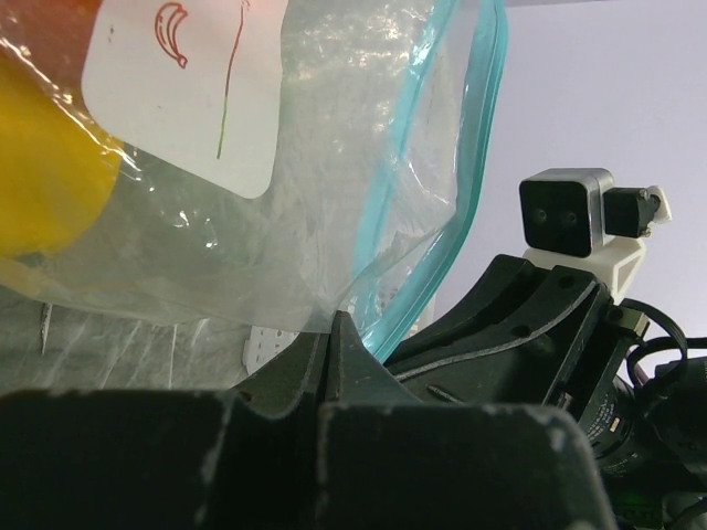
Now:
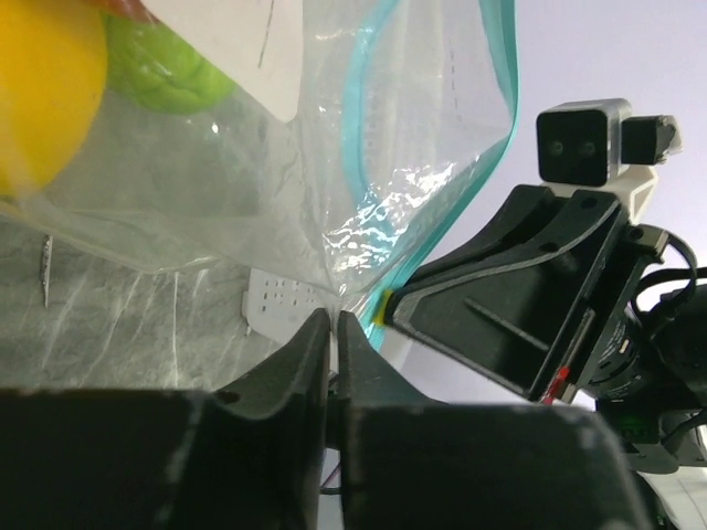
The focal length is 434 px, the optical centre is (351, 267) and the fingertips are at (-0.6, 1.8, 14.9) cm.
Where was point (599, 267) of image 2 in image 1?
[577, 350]
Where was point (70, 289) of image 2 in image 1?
[67, 338]
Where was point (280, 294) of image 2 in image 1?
[280, 344]
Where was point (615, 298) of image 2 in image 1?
[595, 382]
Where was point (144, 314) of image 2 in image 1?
[140, 362]
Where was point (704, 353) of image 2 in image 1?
[700, 434]
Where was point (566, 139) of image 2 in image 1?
[548, 207]
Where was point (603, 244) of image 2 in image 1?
[581, 325]
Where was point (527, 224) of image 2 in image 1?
[504, 299]
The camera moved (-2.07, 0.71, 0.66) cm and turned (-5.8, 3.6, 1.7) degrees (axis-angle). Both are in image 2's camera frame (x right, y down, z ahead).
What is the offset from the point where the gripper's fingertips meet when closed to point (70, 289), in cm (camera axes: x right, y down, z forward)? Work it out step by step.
Match in image 1: (67, 338)
Lens distortion: small
With the camera's turn undone = (67, 338) rotated by (5.8, -3.6, -1.7) degrees = (32, 305)
Disparity in x = 32 - 70 = -38 px
Pixels from centre = 32 - 351 = -319 px
Depth = (focal length * move right - pixels from centre * move ahead) / disparity = (434 * (-2.07) - (-319) * 0.66) / (-38) = (-898.38 - (-210.54)) / (-38) = -687.84 / (-38) = 18.1 cm
Right of the camera ≈ -11.9 cm
Down from the camera ≈ 0.9 cm
From the fingertips = (right, down, depth) - fingertips = (-11.9, 0.9, 18.1) - (-0.6, 1.8, 14.9) = (-11.3, -0.9, 3.2) cm
If I closed now, would that point be between the fingertips? no
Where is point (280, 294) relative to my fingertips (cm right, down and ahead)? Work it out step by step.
Match in image 1: (280, 344)
Lens distortion: small
With the camera's turn undone = (280, 344) rotated by (5.8, -3.6, -1.7) degrees = (254, 302)
Disparity in x = 254 - 280 = -26 px
Pixels from centre = 254 - 351 = -97 px
Depth = (focal length * move right - pixels from centre * move ahead) / disparity = (434 * (-2.07) - (-97) * 0.66) / (-26) = (-898.38 - (-64.02)) / (-26) = -834.36 / (-26) = 32.1 cm
Right of the camera = (x - centre x) * depth / focal length = (280 - 351) * 32.1 / 434 = -5.3 cm
Down from the camera = (y - centre y) * depth / focal length = (294 - 267) * 32.1 / 434 = 2.0 cm
From the fingertips = (right, down, depth) - fingertips = (-5.3, 2.0, 32.1) - (-0.6, 1.8, 14.9) = (-4.7, 0.2, 17.2) cm
If I closed now, would that point be between the fingertips? no
